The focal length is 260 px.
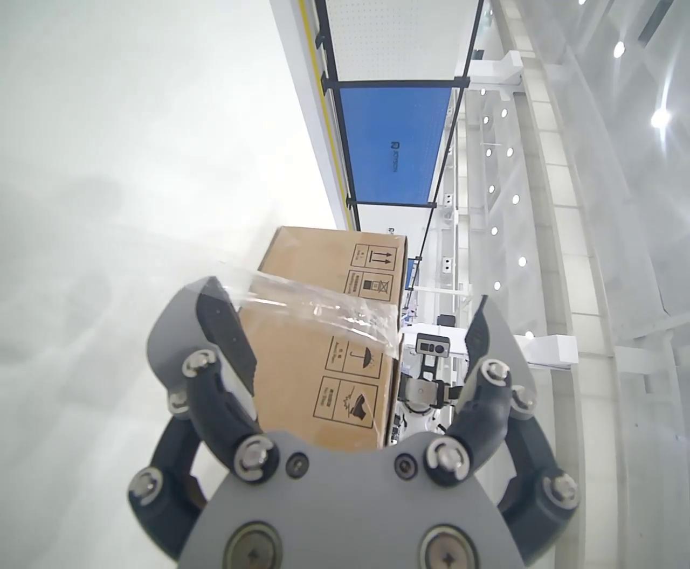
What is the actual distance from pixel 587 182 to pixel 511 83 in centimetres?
312.7

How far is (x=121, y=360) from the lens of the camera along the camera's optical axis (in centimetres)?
15.1

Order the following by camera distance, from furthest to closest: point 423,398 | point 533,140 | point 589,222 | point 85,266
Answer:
1. point 533,140
2. point 589,222
3. point 423,398
4. point 85,266

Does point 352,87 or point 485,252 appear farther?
point 485,252

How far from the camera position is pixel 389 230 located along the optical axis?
3.86 metres

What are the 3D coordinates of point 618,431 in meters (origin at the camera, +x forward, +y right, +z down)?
(3.858, 4.468, 2.455)

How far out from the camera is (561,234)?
4.88 meters

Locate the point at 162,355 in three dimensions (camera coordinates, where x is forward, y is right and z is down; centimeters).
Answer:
(7.6, -5.8, 2.1)

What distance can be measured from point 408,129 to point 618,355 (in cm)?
517.1

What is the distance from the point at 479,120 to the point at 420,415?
9.11m

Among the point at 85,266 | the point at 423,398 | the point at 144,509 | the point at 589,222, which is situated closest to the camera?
the point at 144,509

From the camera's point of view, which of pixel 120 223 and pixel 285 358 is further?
pixel 285 358

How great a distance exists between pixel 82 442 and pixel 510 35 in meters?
9.67

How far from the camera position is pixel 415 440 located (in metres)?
0.06

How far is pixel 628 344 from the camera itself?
13.022 feet

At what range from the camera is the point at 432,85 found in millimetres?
2001

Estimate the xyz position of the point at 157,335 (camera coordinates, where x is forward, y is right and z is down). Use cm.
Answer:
(7.8, -6.1, 1.6)

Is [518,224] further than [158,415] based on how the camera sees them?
Yes

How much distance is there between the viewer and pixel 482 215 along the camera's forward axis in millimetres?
7027

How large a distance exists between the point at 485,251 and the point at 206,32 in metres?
7.76

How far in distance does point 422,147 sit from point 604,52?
5.60m

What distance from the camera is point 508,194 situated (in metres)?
6.46

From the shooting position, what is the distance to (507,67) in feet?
18.51
